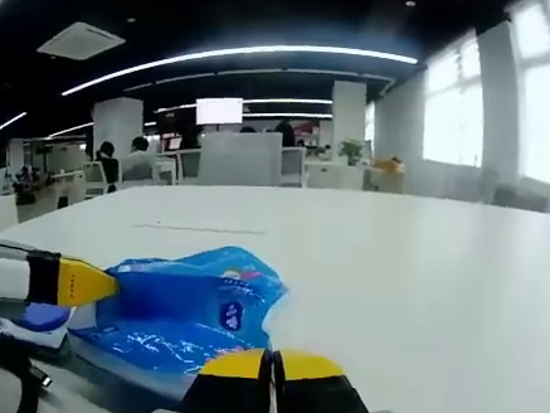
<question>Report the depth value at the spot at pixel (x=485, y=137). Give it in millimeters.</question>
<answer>about 2031 millimeters</answer>
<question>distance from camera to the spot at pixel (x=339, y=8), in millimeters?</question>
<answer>about 2487 millimeters</answer>
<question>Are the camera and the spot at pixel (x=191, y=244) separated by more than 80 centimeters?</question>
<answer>no</answer>
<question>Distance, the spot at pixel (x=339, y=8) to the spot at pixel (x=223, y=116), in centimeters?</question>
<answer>about 203.7 centimeters</answer>
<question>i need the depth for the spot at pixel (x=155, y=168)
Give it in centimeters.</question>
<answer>about 296.9 centimeters</answer>
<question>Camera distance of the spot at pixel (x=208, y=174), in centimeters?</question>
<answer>about 139.6 centimeters</answer>
